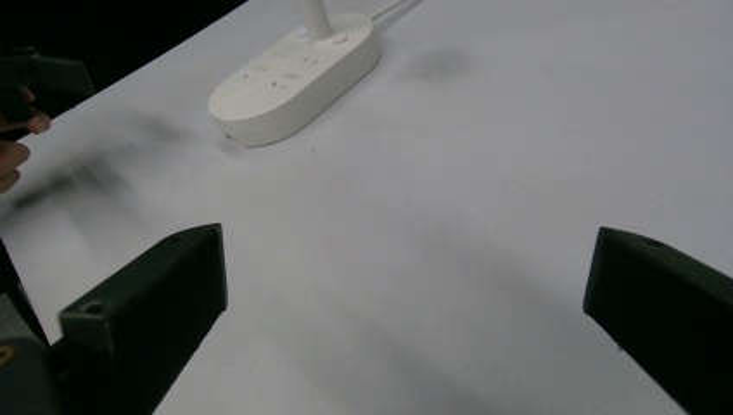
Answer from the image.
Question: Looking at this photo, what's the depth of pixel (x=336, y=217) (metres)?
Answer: Approximately 0.242 metres.

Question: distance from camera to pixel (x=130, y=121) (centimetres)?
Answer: Approximately 42.0 centimetres.

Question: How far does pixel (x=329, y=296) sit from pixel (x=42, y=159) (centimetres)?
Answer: Approximately 41.3 centimetres.

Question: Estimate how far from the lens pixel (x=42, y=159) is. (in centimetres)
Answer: Approximately 41.6 centimetres.

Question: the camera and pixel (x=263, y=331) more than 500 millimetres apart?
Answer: Nope.

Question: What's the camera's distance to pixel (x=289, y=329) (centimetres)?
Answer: Approximately 19.8 centimetres.

